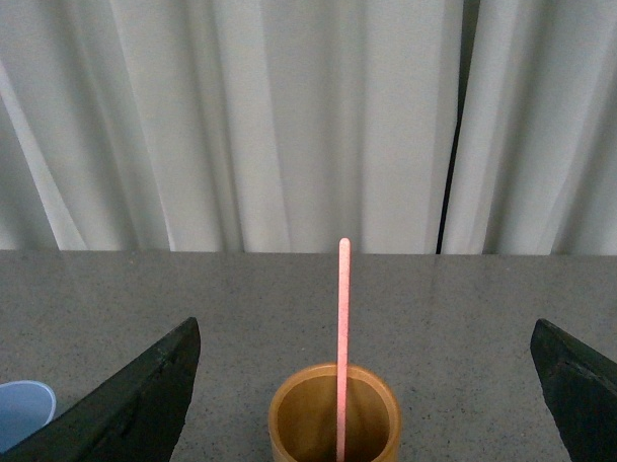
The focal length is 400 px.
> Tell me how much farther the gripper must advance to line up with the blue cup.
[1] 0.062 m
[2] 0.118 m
[2]
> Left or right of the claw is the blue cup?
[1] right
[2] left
[2]
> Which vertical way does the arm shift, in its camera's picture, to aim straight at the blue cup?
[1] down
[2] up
[1]
